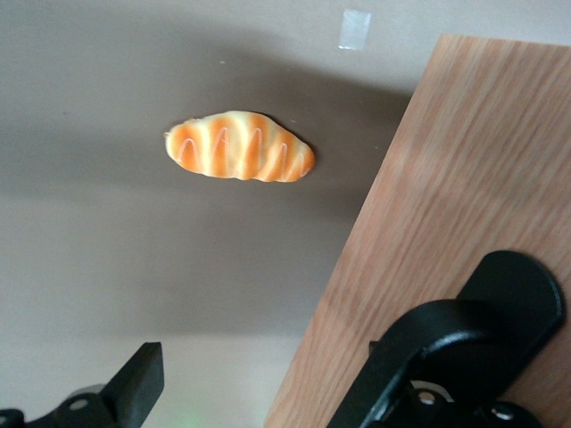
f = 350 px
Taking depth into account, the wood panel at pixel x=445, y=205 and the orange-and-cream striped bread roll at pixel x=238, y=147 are 19.9 centimeters apart.
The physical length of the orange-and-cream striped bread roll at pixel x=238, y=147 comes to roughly 13.5 centimeters.
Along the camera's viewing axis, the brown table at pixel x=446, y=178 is 13.4 centimeters out.
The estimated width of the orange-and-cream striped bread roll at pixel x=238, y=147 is 5.8 centimeters.
